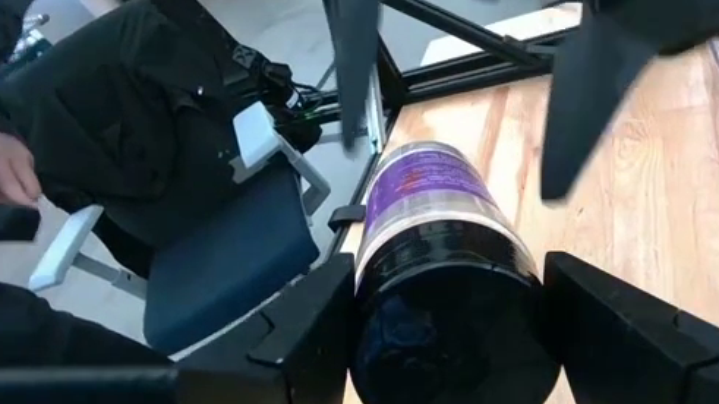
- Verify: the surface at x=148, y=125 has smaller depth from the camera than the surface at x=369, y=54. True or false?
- false
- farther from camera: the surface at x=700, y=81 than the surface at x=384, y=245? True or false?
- true
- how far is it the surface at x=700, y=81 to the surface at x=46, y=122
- approx. 141.8 cm
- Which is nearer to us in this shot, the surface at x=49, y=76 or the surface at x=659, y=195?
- the surface at x=659, y=195
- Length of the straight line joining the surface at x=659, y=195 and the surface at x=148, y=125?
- approx. 123.9 cm
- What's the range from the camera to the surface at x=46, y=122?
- approx. 127.5 cm
